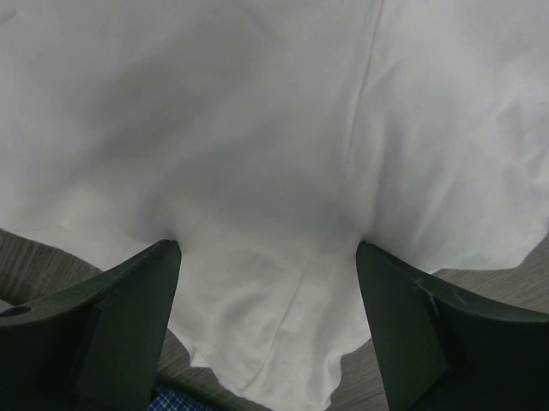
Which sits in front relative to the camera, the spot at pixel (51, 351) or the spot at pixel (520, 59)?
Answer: the spot at pixel (51, 351)
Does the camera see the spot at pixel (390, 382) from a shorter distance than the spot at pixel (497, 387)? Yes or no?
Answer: no
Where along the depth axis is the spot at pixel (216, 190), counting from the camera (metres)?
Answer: approx. 0.151 meters
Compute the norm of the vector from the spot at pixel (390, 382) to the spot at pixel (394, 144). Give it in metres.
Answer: approx. 0.084 meters
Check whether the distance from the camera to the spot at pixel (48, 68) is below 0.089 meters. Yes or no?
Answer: no
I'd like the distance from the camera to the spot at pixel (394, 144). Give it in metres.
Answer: approx. 0.130 meters
